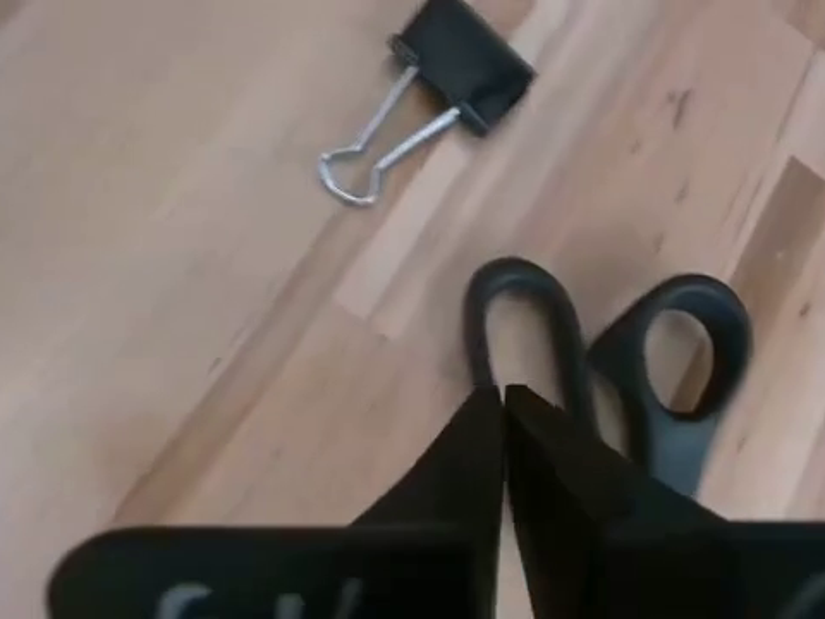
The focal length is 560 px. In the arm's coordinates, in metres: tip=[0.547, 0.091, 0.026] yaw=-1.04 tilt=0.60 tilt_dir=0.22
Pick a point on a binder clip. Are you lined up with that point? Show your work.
Binder clip: pixel (451, 52)
Spot straight below the gripper: (481, 407)
Gap right in the picture: about -0.010 m
Gap up in the picture: about 0.084 m
Picture right, in the arm's axes = (cos(yaw), sin(yaw)) = (cos(-1.04), sin(-1.04)) = (0.506, -0.862)
Picture up, in the arm's axes = (-sin(yaw), cos(yaw)) = (0.862, 0.506)
Move = gap right * picture right + gap up * picture up = -0.010 * (0.506, -0.862) + 0.084 * (0.862, 0.506) = (0.067, 0.051) m
Goal = tip + move = (0.547, 0.091) + (0.067, 0.051) = (0.614, 0.142) m
Distance to move = sqrt(0.067^2 + 0.051^2) = 0.084 m
Lined up (within 0.02 m)? 0.084 >= 0.02, so no
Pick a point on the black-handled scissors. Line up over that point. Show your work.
Black-handled scissors: pixel (669, 432)
Spot straight below the gripper: (481, 407)
Gap right in the picture: about 0.043 m
Gap up in the picture: about -0.006 m
Picture right, in the arm's axes = (cos(yaw), sin(yaw)) = (cos(-1.04), sin(-1.04)) = (0.506, -0.862)
Picture up, in the arm's axes = (-sin(yaw), cos(yaw)) = (0.862, 0.506)
Move = gap right * picture right + gap up * picture up = 0.043 * (0.506, -0.862) + (-0.006) * (0.862, 0.506) = (0.017, -0.040) m
Goal = tip + move = (0.547, 0.091) + (0.017, -0.040) = (0.564, 0.051) m
Distance to move = sqrt(0.017^2 + (-0.040)^2) = 0.043 m
Lined up before moving (within 0.02 m)? 0.043 >= 0.02, so no
